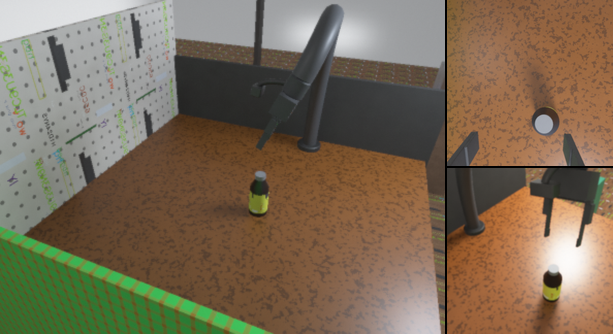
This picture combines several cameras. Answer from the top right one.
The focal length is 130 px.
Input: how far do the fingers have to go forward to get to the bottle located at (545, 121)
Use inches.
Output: Still 3.8 inches.
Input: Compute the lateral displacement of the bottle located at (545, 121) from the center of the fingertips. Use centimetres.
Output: That's 3.1 centimetres right.
